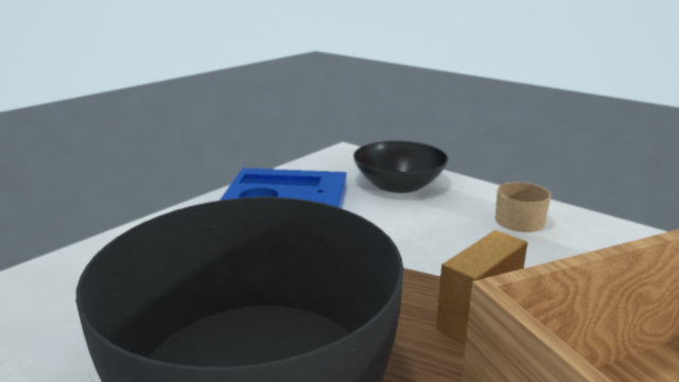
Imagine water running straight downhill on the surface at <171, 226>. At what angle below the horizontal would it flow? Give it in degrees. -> 89°
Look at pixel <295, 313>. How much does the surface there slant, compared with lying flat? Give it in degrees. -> 2°
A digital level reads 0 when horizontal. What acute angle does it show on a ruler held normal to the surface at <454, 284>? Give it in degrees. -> 0°
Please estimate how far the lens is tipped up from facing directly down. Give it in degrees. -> 66°
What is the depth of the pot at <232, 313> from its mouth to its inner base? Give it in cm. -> 6.9 cm
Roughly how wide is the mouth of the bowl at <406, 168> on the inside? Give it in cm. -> 8.7 cm
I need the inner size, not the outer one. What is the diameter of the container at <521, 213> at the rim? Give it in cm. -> 3.9 cm
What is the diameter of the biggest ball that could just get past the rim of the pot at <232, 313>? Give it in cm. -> 14.7 cm
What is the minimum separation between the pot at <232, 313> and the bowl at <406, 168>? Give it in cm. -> 16.8 cm
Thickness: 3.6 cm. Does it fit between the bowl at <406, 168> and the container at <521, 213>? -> yes
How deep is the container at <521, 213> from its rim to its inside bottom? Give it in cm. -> 2.1 cm
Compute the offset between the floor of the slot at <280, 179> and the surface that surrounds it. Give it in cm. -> 0.5 cm
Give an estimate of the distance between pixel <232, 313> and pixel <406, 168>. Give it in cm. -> 27.4 cm
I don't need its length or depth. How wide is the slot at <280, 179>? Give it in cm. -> 2.2 cm
